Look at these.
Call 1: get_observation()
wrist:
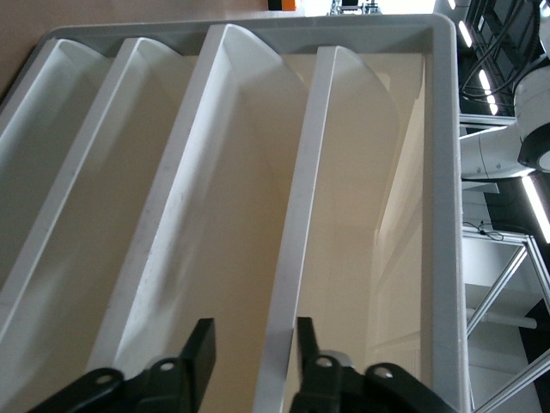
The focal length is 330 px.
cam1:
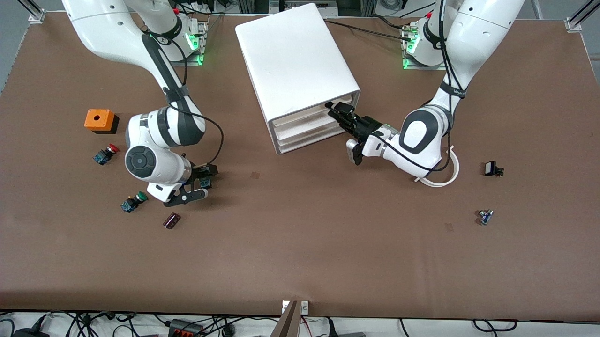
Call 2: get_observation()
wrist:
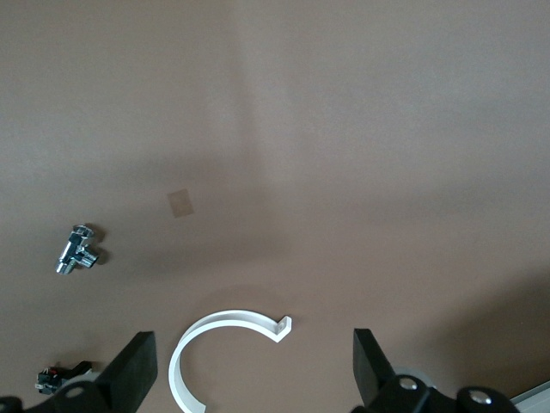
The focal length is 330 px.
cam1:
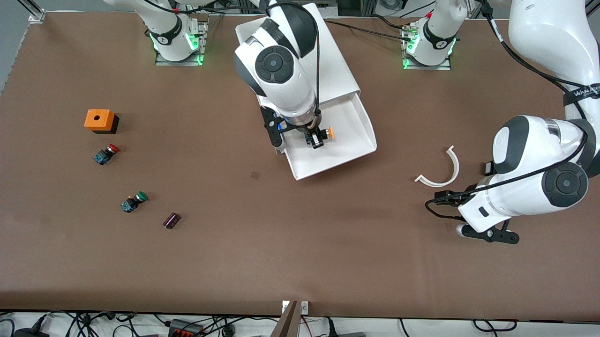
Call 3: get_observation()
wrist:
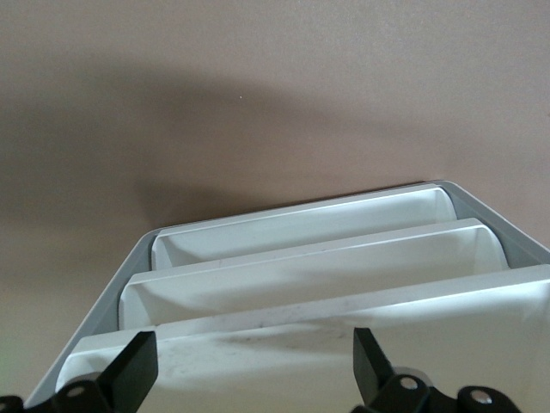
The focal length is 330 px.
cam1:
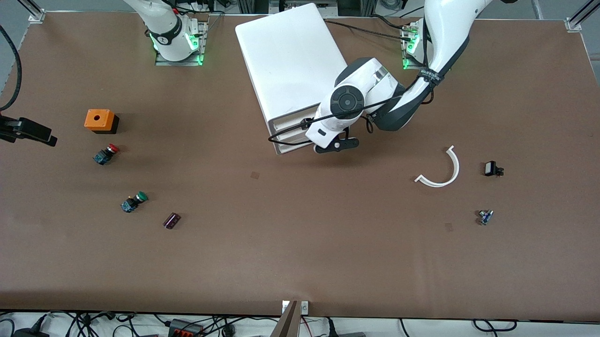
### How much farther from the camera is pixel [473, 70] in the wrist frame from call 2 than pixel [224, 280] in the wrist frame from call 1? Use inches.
5.1 inches

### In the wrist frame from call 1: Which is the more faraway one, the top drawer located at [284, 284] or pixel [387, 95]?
pixel [387, 95]

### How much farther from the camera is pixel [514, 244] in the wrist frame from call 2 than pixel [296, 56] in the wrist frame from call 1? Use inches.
7.2 inches

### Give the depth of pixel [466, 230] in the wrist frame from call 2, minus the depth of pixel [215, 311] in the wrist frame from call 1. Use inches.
7.1 inches

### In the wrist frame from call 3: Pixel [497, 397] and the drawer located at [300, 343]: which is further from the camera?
the drawer located at [300, 343]

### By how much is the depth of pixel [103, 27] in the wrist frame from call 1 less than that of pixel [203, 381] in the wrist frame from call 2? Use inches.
7.8 inches

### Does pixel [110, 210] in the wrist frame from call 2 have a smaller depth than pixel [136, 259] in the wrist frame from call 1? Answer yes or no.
no

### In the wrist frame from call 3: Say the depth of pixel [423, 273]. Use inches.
8.9 inches

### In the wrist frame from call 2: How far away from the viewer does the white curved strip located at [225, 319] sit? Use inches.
15.9 inches

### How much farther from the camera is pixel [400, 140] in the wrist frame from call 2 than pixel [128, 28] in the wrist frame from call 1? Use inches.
5.6 inches

